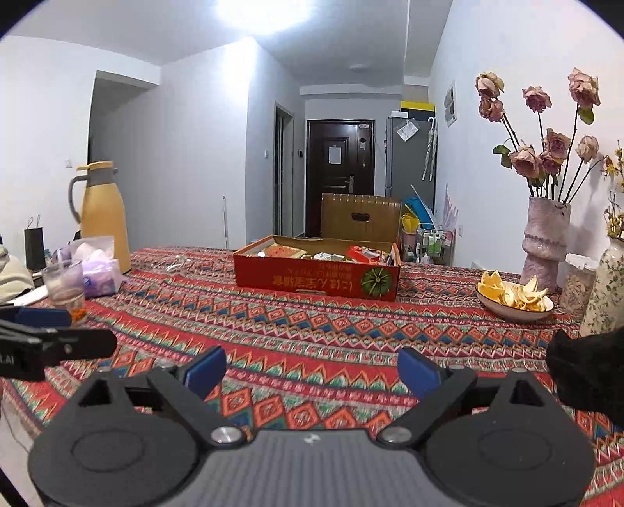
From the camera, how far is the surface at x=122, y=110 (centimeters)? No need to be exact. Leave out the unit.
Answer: 287
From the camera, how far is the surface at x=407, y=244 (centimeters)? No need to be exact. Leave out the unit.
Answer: 268
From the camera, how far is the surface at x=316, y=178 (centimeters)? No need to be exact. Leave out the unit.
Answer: 481
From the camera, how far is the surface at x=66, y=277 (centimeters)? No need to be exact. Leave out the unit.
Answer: 36
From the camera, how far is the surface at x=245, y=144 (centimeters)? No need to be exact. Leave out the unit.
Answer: 272
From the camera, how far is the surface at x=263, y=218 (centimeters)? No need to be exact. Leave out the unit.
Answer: 346
